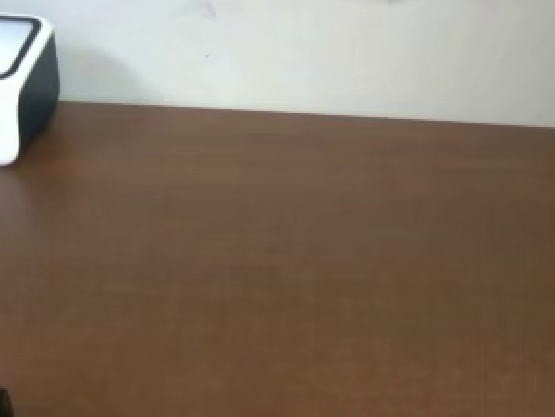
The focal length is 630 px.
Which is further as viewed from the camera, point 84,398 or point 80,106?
point 80,106

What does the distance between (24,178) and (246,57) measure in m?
0.23

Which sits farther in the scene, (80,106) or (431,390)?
(80,106)

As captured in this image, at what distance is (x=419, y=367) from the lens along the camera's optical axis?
338 mm

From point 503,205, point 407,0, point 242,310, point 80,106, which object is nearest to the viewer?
point 242,310

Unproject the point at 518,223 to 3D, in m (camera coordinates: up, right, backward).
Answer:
(-0.011, 0.183, -0.467)

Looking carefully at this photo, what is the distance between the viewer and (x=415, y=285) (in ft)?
1.31

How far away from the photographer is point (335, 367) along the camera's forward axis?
0.34 m

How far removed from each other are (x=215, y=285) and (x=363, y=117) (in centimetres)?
29.9

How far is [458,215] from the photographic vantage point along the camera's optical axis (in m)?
0.47

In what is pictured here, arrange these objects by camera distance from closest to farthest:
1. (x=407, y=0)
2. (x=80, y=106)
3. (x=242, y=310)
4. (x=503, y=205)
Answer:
(x=242, y=310), (x=503, y=205), (x=407, y=0), (x=80, y=106)

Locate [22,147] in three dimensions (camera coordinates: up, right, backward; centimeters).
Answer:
(5.0, -20.3, -52.0)

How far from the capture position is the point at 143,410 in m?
0.31

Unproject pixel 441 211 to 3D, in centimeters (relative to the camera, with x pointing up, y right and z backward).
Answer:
(-0.2, 12.6, -47.7)

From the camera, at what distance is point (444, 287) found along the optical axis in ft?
1.31

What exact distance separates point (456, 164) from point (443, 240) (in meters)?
0.13

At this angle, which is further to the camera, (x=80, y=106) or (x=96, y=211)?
(x=80, y=106)

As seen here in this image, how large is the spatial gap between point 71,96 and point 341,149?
27.7 centimetres

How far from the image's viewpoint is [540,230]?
45.9 centimetres

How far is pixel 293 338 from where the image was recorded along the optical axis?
1.167 ft

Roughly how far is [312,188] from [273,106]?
15.6 cm

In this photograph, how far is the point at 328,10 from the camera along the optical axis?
0.58 metres

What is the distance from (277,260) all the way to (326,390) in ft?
0.38
